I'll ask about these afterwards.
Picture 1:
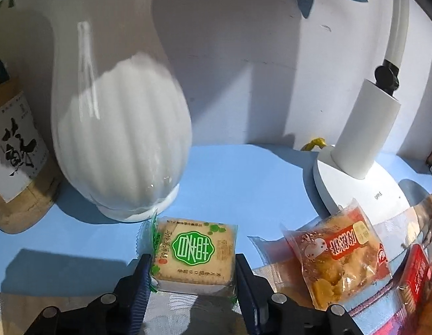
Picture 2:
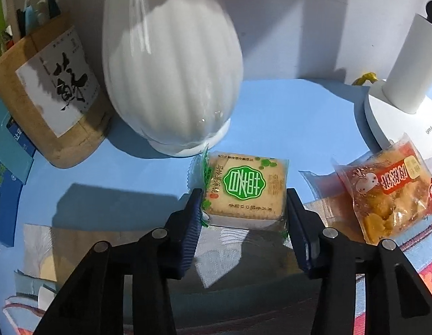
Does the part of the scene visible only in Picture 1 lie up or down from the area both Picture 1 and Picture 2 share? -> up
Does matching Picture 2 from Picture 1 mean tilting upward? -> no
